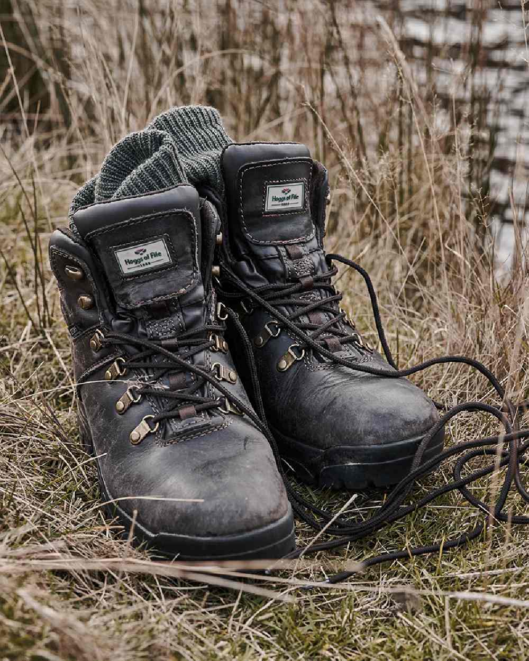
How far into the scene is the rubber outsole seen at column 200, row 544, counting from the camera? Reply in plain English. 68.8 cm or so.
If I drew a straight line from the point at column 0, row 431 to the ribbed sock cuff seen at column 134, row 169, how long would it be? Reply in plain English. Somewhere around 21.7 cm.
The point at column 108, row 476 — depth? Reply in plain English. The camera is 75.4 cm from the point at column 108, row 476.
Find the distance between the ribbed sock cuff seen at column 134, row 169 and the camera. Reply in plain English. Its depth is about 81.4 cm.
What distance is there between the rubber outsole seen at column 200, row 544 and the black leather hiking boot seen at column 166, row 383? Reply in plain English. About 12.5 cm apart.
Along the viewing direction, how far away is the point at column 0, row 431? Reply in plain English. Roughly 85.0 cm.
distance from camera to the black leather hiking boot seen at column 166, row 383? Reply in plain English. Roughly 76.7 cm.
